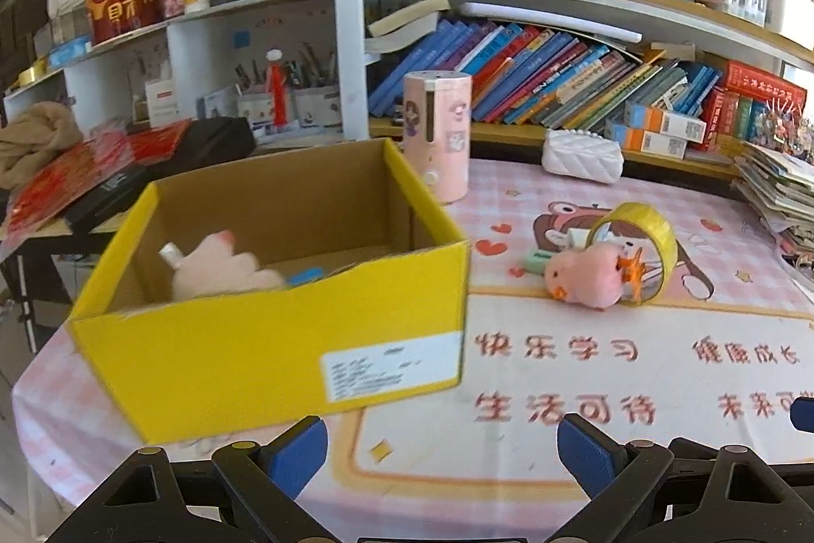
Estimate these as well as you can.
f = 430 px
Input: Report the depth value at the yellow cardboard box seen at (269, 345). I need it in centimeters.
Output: Around 22.7 cm.
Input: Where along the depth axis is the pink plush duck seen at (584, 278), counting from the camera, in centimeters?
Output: Around 34.8 cm.
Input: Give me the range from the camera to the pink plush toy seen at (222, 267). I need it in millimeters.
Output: Around 296 mm.
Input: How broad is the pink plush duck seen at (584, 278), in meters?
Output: Around 0.049 m.
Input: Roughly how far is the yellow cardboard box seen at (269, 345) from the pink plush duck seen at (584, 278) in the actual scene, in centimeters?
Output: Around 25.1 cm.
